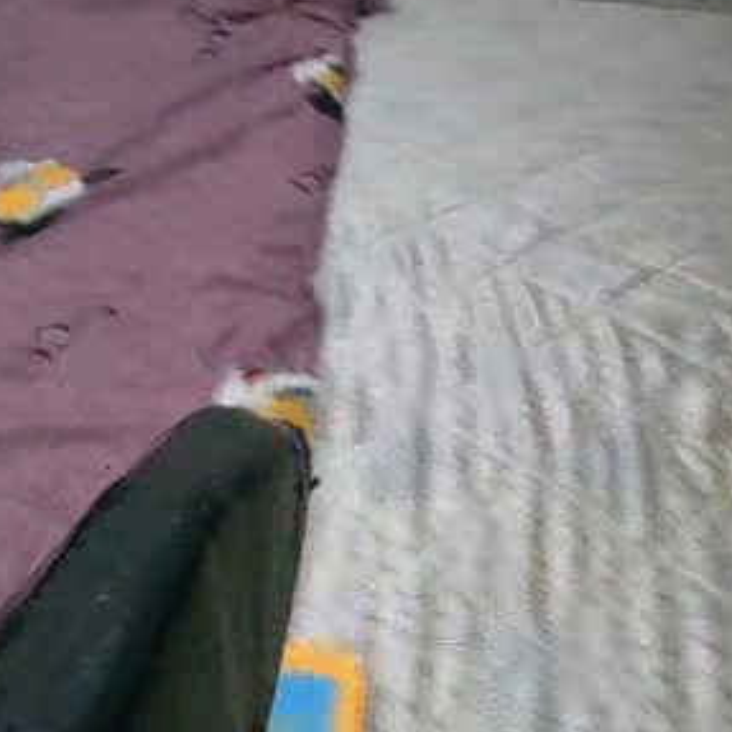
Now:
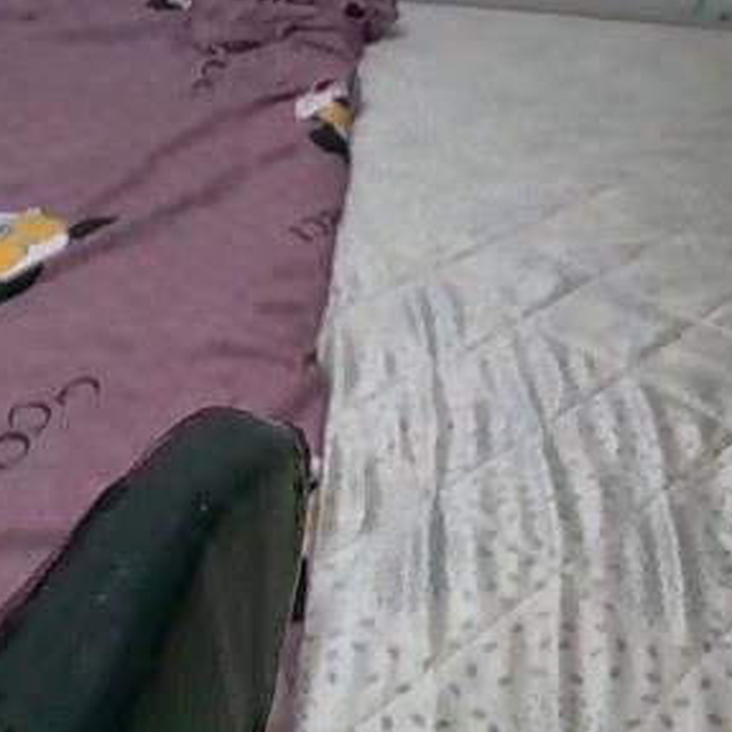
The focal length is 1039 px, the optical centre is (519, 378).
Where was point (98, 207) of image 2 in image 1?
[110, 159]
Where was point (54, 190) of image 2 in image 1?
[69, 143]
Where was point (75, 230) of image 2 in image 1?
[90, 178]
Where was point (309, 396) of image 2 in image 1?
[306, 325]
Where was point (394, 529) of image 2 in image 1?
[382, 440]
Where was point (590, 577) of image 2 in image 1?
[557, 482]
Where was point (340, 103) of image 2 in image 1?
[336, 70]
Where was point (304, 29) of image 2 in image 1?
[302, 1]
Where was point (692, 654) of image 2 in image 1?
[647, 545]
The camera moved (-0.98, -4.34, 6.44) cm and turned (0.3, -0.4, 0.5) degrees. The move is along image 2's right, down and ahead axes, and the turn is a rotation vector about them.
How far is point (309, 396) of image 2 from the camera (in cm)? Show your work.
Match in image 1: (306, 325)
Lens distortion: small
With the camera's turn undone = (306, 325) rotated by (-0.3, 0.4, -0.5) degrees = (313, 332)
Shift in y = 332 - 396 = -64 px
Pixels from centre = 332 - 378 = -46 px
Depth = (focal length * move down - pixels from centre * move ahead) / shift = (1039 * (-4.34) - (-46) * 6.44) / (-64) = (-4509.26 - (-296.24)) / (-64) = -4213.02 / (-64) = 65.8 cm
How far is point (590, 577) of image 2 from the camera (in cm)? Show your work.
Match in image 1: (557, 482)
Lens distortion: small
With the camera's turn undone = (557, 482) rotated by (-0.3, 0.4, -0.5) degrees = (565, 487)
Shift in y = 487 - 577 = -90 px
Pixels from centre = 487 - 378 = 109 px
Depth = (focal length * move down - pixels from centre * move ahead) / shift = (1039 * (-4.34) - 109 * 6.44) / (-90) = (-4509.26 - 701.96) / (-90) = -5211.22 / (-90) = 57.9 cm
